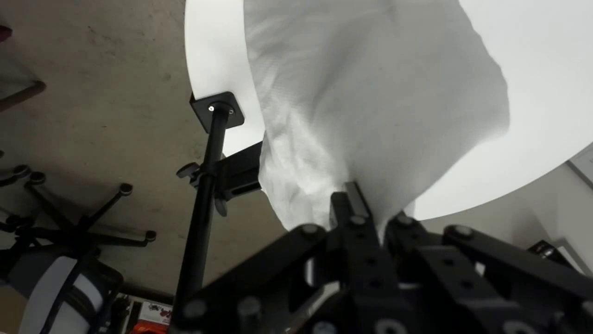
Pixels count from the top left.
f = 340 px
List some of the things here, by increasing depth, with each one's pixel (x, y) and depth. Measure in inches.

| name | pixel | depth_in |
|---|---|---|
| black metal stand | [192, 271] | 15.8 |
| office chair | [67, 290] | 57.7 |
| office chair | [77, 235] | 70.4 |

